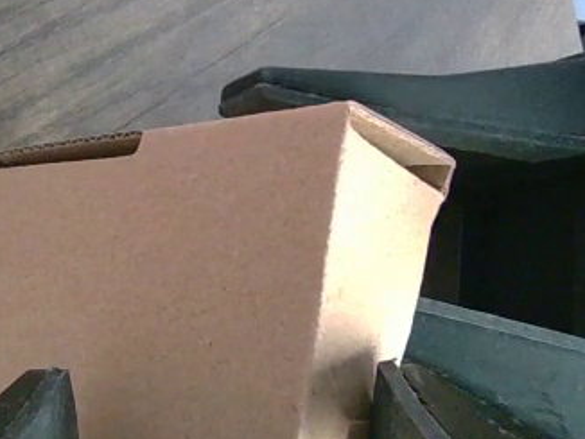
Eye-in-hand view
Comparing the spot at pixel (273, 61) and the spot at pixel (357, 147), the more distant object is the spot at pixel (273, 61).
From the camera's viewpoint, the farther of the spot at pixel (160, 13) and the spot at pixel (386, 258) is the spot at pixel (160, 13).
The camera is separated from the spot at pixel (153, 382) by 9.9 centimeters.
The camera sees the spot at pixel (253, 430) at a depth of 8.8 centimeters.
The spot at pixel (235, 278) appears at a camera distance of 9.5 centimeters.
